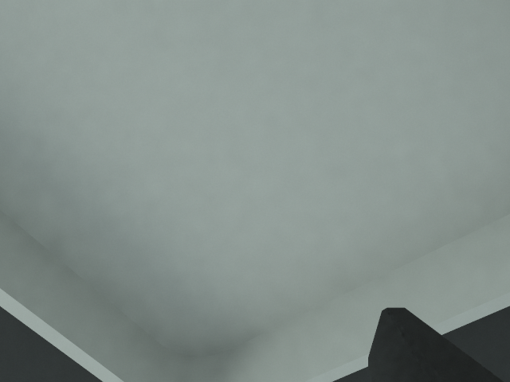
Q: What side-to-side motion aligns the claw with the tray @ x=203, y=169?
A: For the tray @ x=203, y=169: 0.9 centimeters right.
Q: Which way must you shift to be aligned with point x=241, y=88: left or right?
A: I'm going with right.
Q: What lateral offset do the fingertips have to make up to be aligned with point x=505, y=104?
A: Should be 11.8 centimeters right.
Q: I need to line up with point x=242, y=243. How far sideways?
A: My estimate is 2.6 centimeters right.
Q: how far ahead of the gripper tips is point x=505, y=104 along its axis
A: It's 12.4 centimeters.
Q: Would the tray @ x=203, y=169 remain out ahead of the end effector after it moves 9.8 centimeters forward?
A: yes
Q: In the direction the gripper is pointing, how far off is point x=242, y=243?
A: Estimated 12.6 centimeters.
